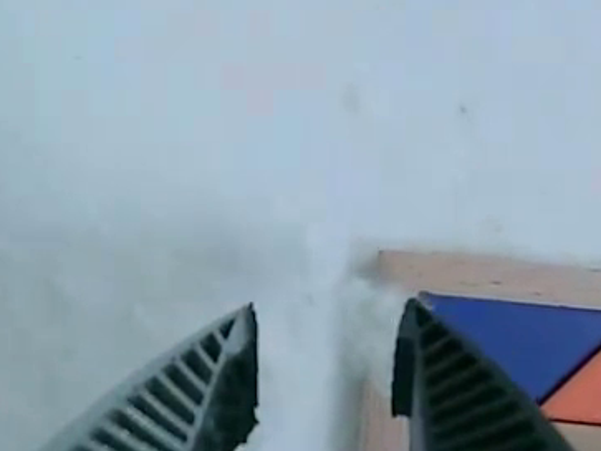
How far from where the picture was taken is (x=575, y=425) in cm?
15.7

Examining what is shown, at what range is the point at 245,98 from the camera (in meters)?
0.172

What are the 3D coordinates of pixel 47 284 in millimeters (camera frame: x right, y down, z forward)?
(-55, 13, 164)

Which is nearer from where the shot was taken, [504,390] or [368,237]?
[504,390]

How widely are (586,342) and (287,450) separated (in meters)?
0.066

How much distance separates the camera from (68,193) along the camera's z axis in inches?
6.57

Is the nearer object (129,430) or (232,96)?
(129,430)

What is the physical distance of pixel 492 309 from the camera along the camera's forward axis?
16.1 cm

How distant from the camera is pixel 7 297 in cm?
16.3

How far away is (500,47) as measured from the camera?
0.177 meters

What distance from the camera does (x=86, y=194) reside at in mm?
167

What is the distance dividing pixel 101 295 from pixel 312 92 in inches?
2.59

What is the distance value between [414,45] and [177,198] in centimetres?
6.6

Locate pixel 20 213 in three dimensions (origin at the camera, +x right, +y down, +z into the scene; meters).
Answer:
(-0.062, -0.003, 0.166)

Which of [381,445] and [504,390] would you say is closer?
[504,390]

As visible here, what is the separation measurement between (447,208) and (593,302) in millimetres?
36

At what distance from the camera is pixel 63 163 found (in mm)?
168

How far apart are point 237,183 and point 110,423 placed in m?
0.076

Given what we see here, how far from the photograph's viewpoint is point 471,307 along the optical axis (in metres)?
0.161

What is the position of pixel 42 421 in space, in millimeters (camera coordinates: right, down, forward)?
(-54, 41, 159)

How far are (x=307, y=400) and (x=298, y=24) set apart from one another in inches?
3.37
